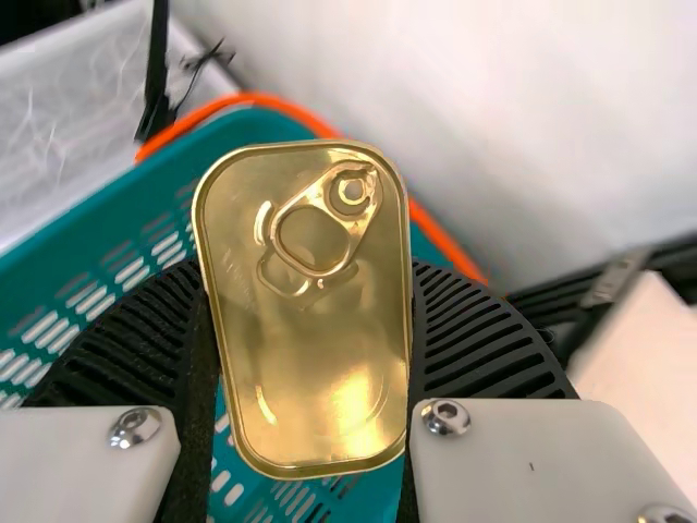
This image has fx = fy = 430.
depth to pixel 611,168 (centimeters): 33.9
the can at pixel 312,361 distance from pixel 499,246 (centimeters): 42.4
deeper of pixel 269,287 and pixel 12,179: pixel 12,179
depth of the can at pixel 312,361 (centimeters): 11.5
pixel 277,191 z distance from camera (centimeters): 10.8
